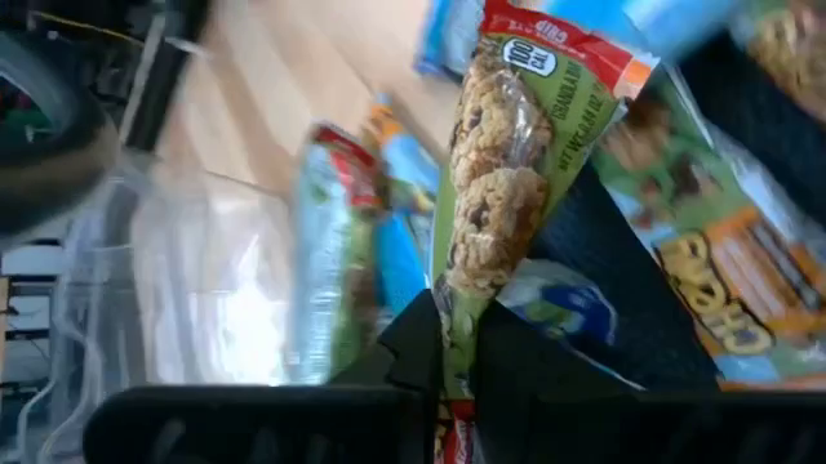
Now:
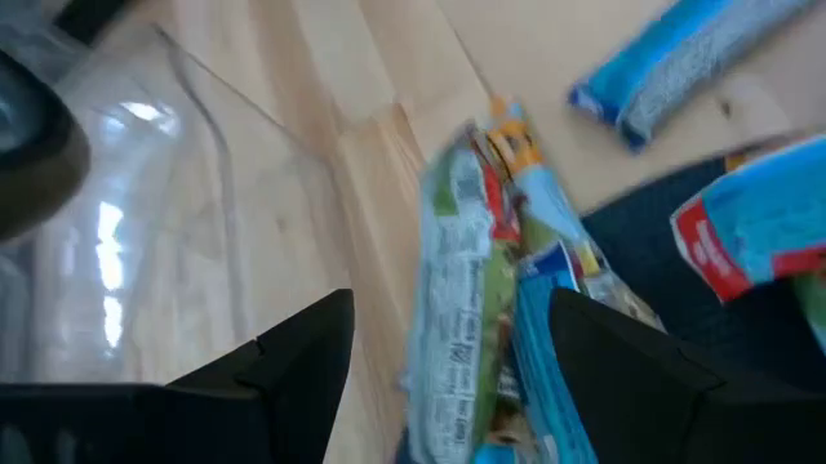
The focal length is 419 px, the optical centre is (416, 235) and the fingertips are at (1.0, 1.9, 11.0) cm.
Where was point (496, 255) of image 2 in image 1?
[353, 219]
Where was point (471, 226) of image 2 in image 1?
[334, 203]
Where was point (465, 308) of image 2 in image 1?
[329, 268]
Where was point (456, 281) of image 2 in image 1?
[325, 249]
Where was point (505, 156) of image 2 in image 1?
[372, 138]
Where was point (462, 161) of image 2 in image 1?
[315, 153]
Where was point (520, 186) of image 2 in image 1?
[385, 154]
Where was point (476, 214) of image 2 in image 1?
[335, 192]
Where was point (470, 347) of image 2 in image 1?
[332, 297]
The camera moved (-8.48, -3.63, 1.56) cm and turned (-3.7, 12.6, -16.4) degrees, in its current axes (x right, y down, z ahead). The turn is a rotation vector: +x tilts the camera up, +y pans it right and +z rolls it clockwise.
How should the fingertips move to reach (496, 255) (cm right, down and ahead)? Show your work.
Same point in image 1: (353, 219)
Lens distortion: small
Corrected for the turn = (353, 219) rotated by (3.7, -12.6, 16.4) degrees = (266, 158)
Disparity in x = 266 - 496 = -230 px
Pixels from centre = 266 - 416 = -150 px
Depth = (focal length * move right - pixels from centre * move ahead) / disparity = (419 * (-8.48) - (-150) * 1.56) / (-230) = (-3553.12 - (-234)) / (-230) = -3319.12 / (-230) = 14.4 cm
Right of the camera = (x - centre x) * depth / focal length = (496 - 416) * 14.4 / 419 = 2.7 cm
Down from the camera = (y - centre y) * depth / focal length = (255 - 235) * 14.4 / 419 = 0.7 cm
From the fingertips = (right, down, depth) - fingertips = (2.7, 0.7, 14.4) - (1.0, 1.9, 11.0) = (1.7, -1.2, 3.4) cm
Is that point where the fingertips would close? no
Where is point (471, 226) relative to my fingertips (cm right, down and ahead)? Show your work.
Same point in image 1: (334, 203)
Lens distortion: small
Corrected for the turn = (334, 203) rotated by (3.7, -12.6, 16.4) degrees = (250, 135)
Disparity in x = 250 - 471 = -221 px
Pixels from centre = 250 - 416 = -166 px
Depth = (focal length * move right - pixels from centre * move ahead) / disparity = (419 * (-8.48) - (-166) * 1.56) / (-221) = (-3553.12 - (-258.96)) / (-221) = -3294.16 / (-221) = 14.9 cm
Right of the camera = (x - centre x) * depth / focal length = (471 - 416) * 14.9 / 419 = 2.0 cm
Down from the camera = (y - centre y) * depth / focal length = (226 - 235) * 14.9 / 419 = -0.3 cm
From the fingertips = (right, down, depth) - fingertips = (2.0, -0.3, 14.9) - (1.0, 1.9, 11.0) = (1.0, -2.2, 3.9) cm
Is that point where the fingertips would close? no
